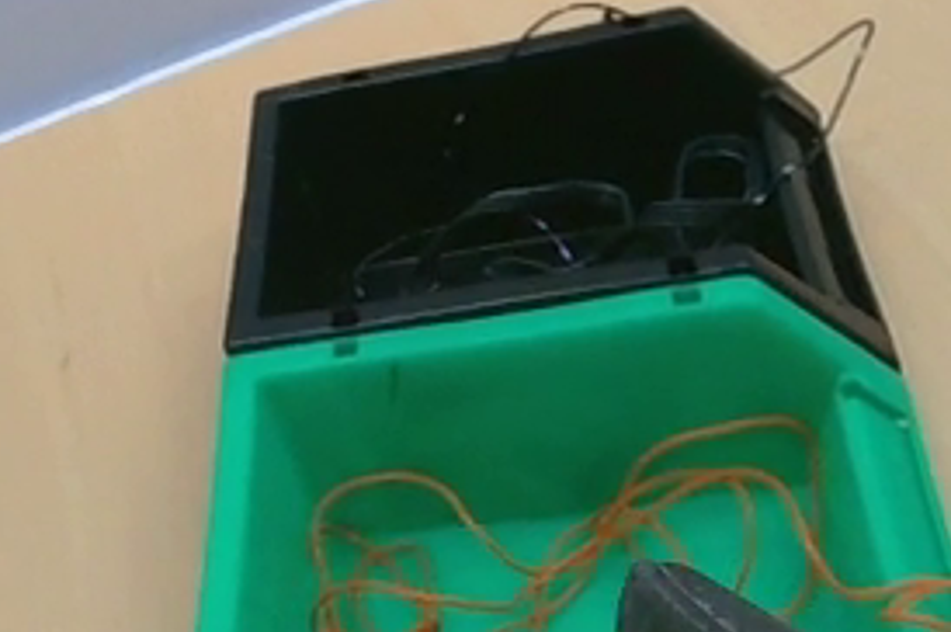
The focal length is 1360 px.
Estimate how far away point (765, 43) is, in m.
0.52
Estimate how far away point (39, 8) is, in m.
0.59
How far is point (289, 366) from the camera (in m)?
0.37
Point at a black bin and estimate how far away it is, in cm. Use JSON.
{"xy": [612, 158], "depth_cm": 45.8}
